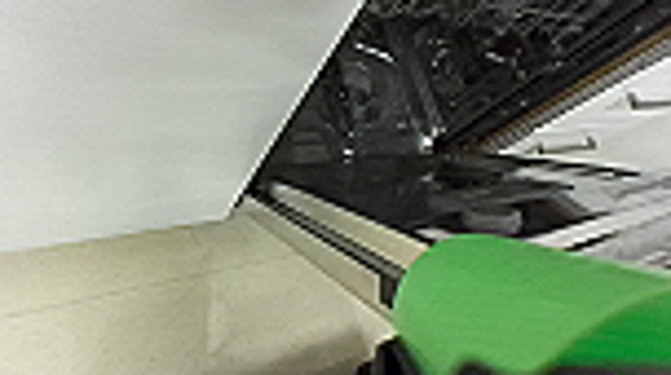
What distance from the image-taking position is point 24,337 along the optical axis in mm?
763

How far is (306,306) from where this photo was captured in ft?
3.255

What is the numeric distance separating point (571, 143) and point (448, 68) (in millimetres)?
396

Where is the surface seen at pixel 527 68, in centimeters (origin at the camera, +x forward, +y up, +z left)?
(83.4, 25.0, -40.2)

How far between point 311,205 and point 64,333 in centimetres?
60.3

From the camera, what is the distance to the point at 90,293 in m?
0.829

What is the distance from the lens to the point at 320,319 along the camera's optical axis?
0.993 m

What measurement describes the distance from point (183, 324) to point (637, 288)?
915 mm

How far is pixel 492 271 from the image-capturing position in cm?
13.2

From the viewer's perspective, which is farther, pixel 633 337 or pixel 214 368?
pixel 214 368

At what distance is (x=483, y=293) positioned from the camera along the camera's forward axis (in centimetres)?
12.5

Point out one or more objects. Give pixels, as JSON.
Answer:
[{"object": "white cabinet panel", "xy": [130, 86]}]

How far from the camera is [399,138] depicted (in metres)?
1.078

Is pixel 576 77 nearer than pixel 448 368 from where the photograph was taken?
No

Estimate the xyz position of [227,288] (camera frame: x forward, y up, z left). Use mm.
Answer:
(934, -236, 250)

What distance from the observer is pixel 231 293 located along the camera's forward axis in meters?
0.935

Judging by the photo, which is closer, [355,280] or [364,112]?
[355,280]

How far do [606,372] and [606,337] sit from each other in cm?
1.9
